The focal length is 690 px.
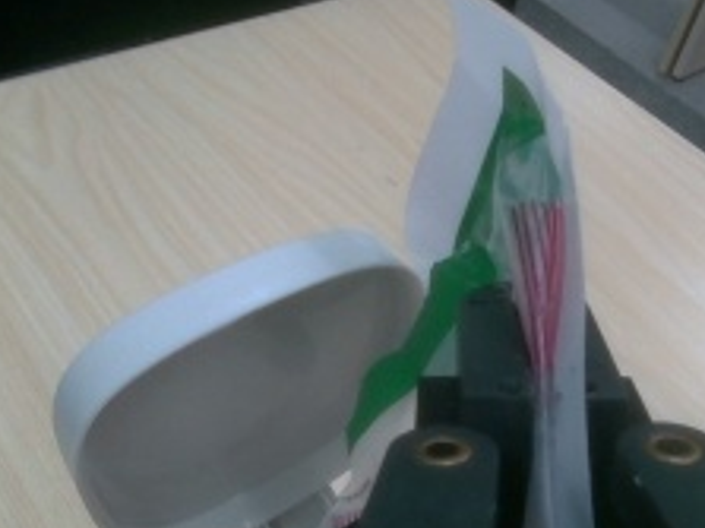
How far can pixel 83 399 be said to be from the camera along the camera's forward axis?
0.366 feet

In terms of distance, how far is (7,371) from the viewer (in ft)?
1.026

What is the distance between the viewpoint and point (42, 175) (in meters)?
0.392

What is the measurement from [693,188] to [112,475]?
40.5cm

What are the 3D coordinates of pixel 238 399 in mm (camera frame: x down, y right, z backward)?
(26, -21, -136)

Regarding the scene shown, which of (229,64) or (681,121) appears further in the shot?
(681,121)

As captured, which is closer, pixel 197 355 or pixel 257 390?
pixel 197 355

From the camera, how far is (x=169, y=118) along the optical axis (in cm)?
43.0

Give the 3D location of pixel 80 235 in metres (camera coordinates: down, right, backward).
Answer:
(-0.014, -0.133, -0.366)

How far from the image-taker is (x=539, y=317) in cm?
8.6

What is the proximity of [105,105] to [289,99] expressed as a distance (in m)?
0.107

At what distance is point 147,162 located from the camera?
403mm

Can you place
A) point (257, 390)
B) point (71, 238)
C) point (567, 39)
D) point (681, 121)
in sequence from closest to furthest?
point (257, 390) < point (71, 238) < point (681, 121) < point (567, 39)

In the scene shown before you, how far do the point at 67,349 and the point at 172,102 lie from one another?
0.591 ft

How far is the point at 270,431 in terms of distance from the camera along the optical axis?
0.495 ft

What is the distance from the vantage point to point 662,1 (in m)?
2.026

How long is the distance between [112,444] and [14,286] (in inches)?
9.92

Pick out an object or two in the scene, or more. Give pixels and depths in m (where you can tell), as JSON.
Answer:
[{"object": "lid", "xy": [241, 387], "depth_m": 0.133}, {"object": "thin green-and-white strip", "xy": [501, 213]}]
